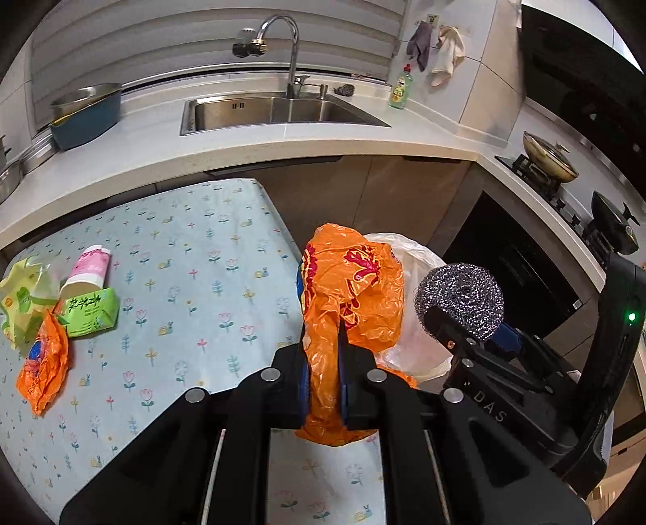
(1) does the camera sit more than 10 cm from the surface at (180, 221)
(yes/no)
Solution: yes
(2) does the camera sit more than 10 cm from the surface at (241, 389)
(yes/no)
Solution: no
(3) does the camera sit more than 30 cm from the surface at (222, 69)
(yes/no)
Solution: yes
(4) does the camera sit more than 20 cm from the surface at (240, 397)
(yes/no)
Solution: no
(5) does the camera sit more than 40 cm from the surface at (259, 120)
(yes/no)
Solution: yes
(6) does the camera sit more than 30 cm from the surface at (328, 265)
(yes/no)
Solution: no
